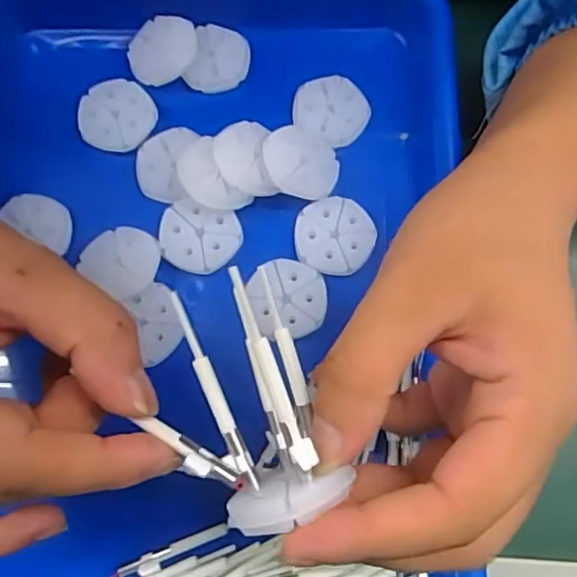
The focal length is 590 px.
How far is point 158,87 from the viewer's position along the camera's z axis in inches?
12.42

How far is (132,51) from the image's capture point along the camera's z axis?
32.0 cm

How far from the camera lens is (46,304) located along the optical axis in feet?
0.616

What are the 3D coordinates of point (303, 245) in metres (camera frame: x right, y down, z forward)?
(0.008, -0.021, 0.286)

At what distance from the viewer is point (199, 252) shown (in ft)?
0.942

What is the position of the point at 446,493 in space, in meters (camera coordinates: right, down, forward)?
(0.042, 0.055, 0.154)

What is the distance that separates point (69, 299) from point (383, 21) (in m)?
0.217

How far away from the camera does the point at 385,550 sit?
15.4 cm

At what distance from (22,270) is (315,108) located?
0.562ft

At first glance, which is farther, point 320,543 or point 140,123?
point 140,123

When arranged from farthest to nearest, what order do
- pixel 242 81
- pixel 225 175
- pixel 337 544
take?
pixel 242 81 > pixel 225 175 > pixel 337 544

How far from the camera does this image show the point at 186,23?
0.314 meters

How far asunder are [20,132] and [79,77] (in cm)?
4.5

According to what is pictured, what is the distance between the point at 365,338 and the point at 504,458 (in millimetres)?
50

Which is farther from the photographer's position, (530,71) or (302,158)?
(302,158)

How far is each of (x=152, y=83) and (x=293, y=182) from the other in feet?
0.314

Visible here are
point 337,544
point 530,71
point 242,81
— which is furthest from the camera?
point 242,81

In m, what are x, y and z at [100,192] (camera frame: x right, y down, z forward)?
(-0.103, -0.053, 0.342)

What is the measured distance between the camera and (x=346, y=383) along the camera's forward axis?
0.540ft

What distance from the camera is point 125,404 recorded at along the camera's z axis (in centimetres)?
18.5

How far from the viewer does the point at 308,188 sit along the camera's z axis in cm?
28.4

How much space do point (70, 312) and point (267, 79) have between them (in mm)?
185

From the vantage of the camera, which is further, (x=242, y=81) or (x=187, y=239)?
(x=242, y=81)
